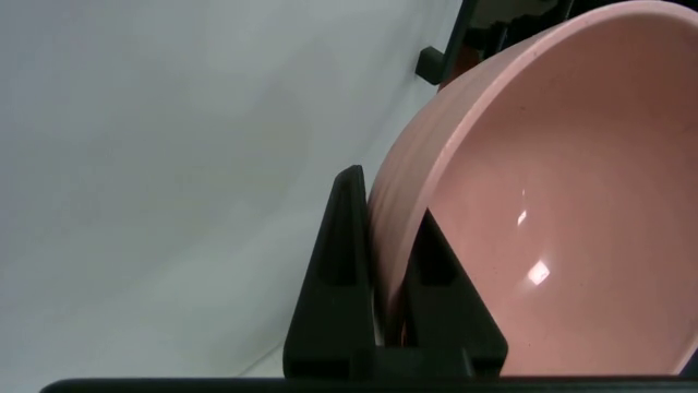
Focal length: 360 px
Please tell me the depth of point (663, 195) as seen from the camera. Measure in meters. I'd estimate 0.148 meters.
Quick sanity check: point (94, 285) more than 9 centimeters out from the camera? yes
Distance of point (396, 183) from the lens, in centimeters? That's 9.3 centimeters.
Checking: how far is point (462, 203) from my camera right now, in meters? Looks like 0.155 meters.
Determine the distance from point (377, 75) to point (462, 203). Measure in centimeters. Roughly 12.1 centimeters.
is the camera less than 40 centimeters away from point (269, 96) yes
